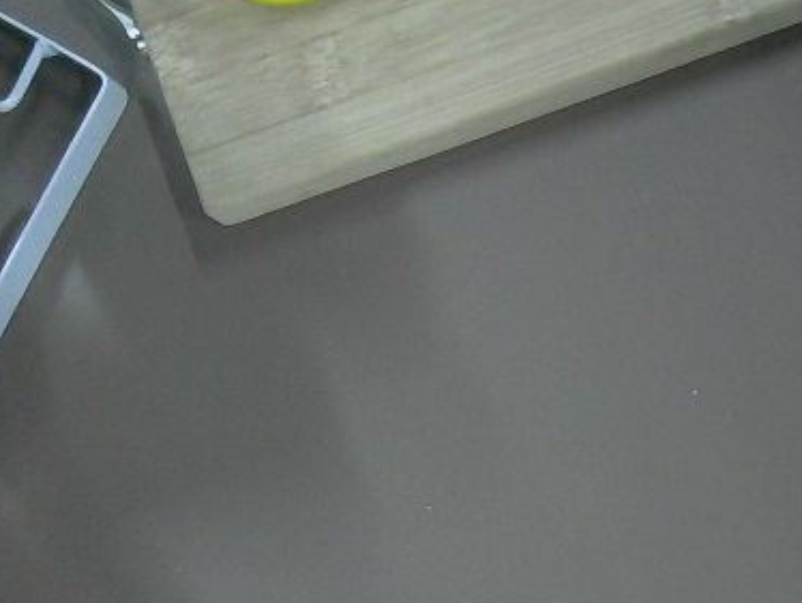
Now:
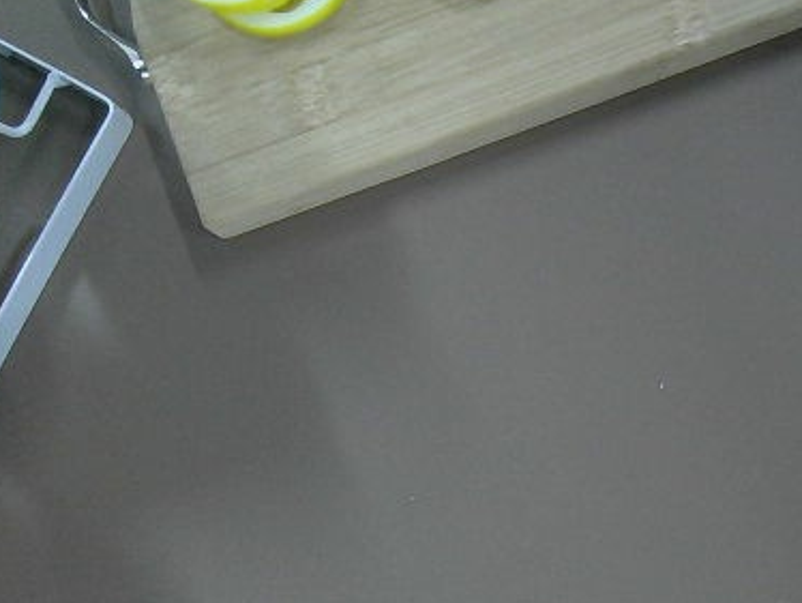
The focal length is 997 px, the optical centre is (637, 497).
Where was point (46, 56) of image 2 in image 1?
[32, 22]
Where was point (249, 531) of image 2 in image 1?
[255, 539]
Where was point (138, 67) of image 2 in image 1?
[133, 36]
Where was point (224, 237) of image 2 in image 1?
[226, 224]
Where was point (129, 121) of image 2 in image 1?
[125, 95]
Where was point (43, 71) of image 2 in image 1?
[30, 39]
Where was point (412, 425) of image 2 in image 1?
[429, 430]
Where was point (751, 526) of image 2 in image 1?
[788, 542]
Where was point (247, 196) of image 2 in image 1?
[252, 181]
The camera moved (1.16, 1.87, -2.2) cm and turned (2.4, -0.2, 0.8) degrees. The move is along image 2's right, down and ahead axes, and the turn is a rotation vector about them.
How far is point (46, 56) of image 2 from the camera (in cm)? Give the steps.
Same point in image 1: (32, 22)
Lens distortion: small
Corrected for the turn = (32, 22) rotated by (-2.4, 0.2, -0.8) degrees = (42, 81)
Disparity in y = 81 - 56 = 25 px
Pixels from centre = 81 - 497 = -416 px
Depth = (focal length * move down - pixels from centre * move ahead) / disparity = (997 * 1.87 - (-416) * (-2.2)) / 25 = (1864.39 - 915.2) / 25 = 949.19 / 25 = 38.0 cm
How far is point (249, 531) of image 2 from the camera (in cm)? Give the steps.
Same point in image 1: (255, 539)
Lens distortion: small
Corrected for the turn = (255, 539) rotated by (-2.4, 0.2, -0.8) degrees = (259, 586)
Disparity in y = 586 - 531 = 55 px
Pixels from centre = 586 - 497 = 89 px
Depth = (focal length * move down - pixels from centre * move ahead) / disparity = (997 * 1.87 - 89 * (-2.2)) / 55 = (1864.39 - (-195.8)) / 55 = 2060.19 / 55 = 37.5 cm
